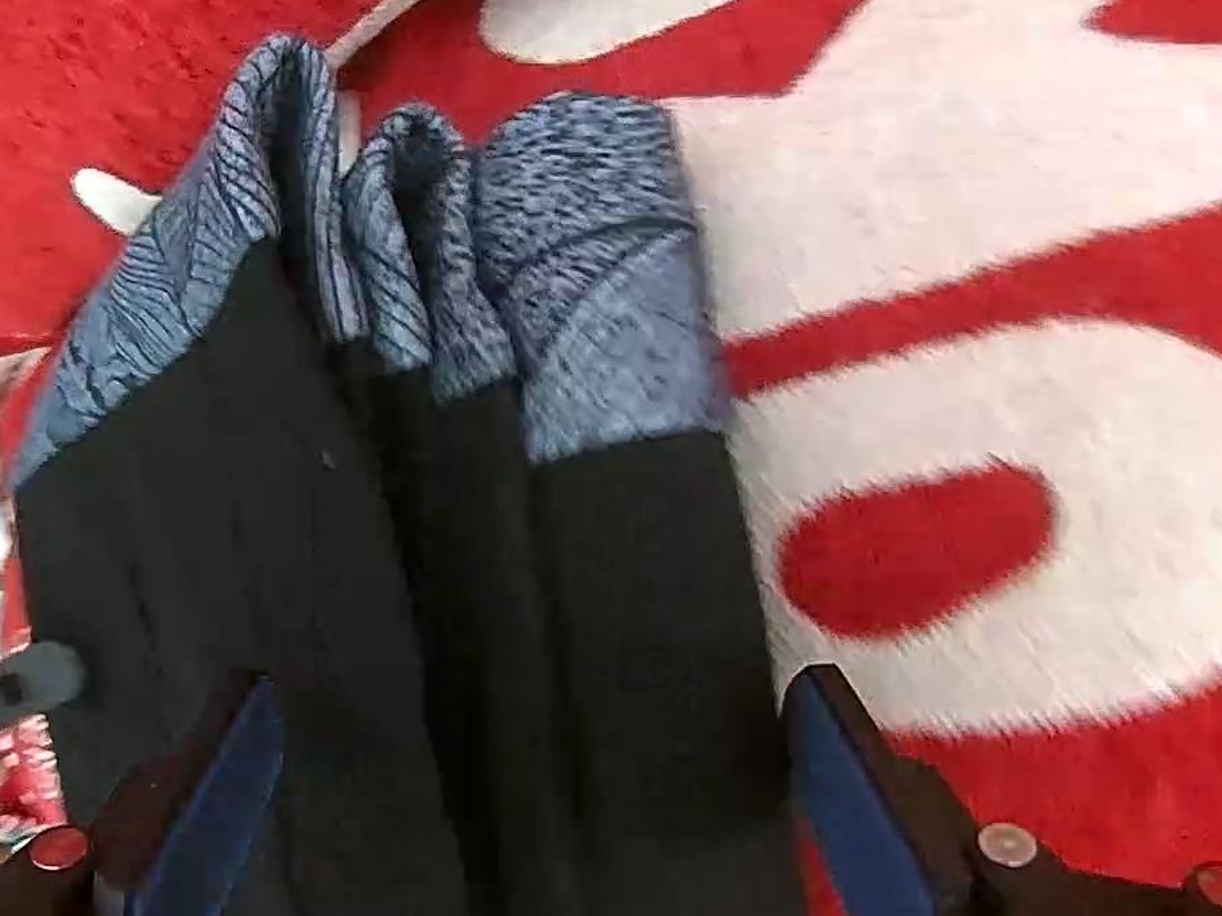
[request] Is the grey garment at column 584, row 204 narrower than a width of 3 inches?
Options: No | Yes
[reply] Yes
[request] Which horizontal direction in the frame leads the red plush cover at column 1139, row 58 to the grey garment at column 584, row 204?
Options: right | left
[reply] left
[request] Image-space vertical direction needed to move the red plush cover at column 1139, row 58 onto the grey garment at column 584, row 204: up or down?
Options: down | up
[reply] down
